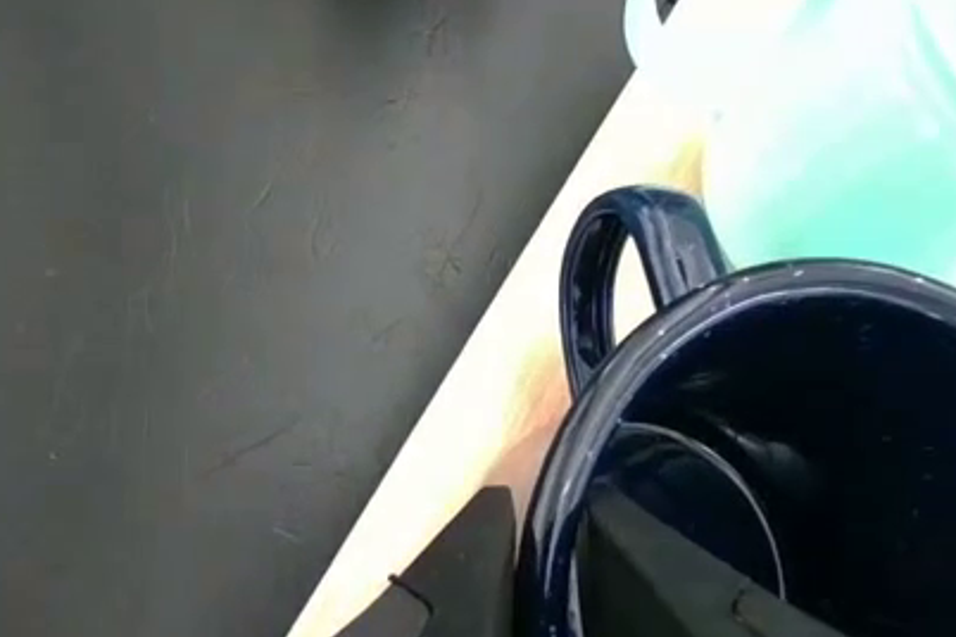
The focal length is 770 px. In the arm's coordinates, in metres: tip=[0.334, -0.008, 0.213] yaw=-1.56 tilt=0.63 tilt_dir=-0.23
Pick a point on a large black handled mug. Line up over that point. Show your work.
Large black handled mug: at (871, 512)
Spot straight below the gripper: (405, 558)
Offset right in the image: about 0.078 m
Offset up in the image: about 0.004 m
Image right, in the arm's axes = (cos(yaw), sin(yaw)) = (cos(-1.56), sin(-1.56)) = (0.011, -1.000)
Image up, in the arm's axes = (-sin(yaw), cos(yaw)) = (1.000, 0.011)
Move = offset right * image right + offset up * image up = 0.078 * (0.011, -1.000) + 0.004 * (1.000, 0.011) = (0.005, -0.078) m
Target = tip + move = (0.334, -0.008) + (0.005, -0.078) = (0.339, -0.086) m
Distance to move = sqrt(0.005^2 + (-0.078)^2) = 0.078 m
Lined up before moving (within 0.02 m)? 0.078 >= 0.02, so no
